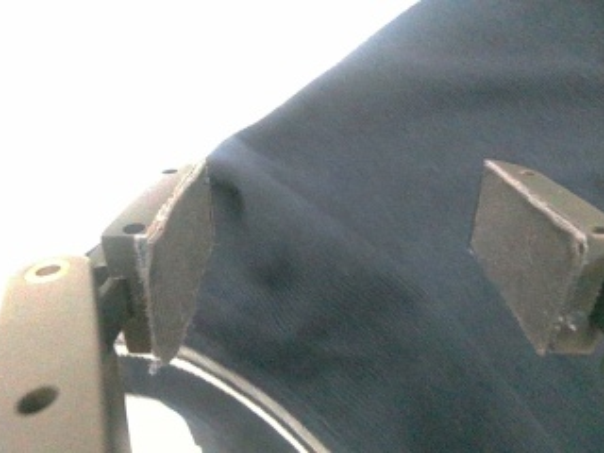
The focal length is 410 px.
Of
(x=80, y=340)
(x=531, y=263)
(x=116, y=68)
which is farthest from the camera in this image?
(x=116, y=68)

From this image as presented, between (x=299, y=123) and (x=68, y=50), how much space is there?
0.159 meters

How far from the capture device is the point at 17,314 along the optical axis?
65mm

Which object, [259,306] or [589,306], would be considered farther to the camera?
[259,306]

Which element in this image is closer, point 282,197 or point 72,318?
point 72,318

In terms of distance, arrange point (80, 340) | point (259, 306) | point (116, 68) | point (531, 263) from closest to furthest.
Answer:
1. point (80, 340)
2. point (531, 263)
3. point (259, 306)
4. point (116, 68)

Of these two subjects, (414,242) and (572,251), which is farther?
(414,242)

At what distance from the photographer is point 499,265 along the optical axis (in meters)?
0.102

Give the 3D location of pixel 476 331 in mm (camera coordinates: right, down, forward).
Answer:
(74, 45, 171)

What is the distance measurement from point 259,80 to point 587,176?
0.187 meters

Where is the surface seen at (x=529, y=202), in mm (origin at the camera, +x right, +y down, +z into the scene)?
(51, -5, 90)

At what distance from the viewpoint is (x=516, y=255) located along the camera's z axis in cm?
9.5

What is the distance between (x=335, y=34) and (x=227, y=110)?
0.296 ft

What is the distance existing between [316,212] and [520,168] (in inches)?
3.83

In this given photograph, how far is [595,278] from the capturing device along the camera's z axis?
7.7cm

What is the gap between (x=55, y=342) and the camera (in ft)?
0.197

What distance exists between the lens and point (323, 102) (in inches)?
8.18

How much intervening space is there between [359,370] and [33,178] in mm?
185

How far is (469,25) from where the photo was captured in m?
0.228

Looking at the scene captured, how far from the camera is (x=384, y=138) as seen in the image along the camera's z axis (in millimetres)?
205

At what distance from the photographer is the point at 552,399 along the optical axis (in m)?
0.160

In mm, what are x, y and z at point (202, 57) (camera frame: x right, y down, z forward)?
(-60, -104, 251)

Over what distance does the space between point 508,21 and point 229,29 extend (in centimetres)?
16.9
